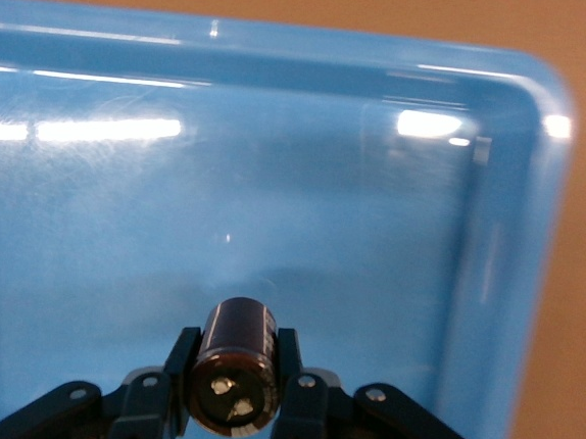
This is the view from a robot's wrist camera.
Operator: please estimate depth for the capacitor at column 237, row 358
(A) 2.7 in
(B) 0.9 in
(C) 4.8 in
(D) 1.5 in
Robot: C
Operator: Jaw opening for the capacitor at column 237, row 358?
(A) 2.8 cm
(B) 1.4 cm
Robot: A
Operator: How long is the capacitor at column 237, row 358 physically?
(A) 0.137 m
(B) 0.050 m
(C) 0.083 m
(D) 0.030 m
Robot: B
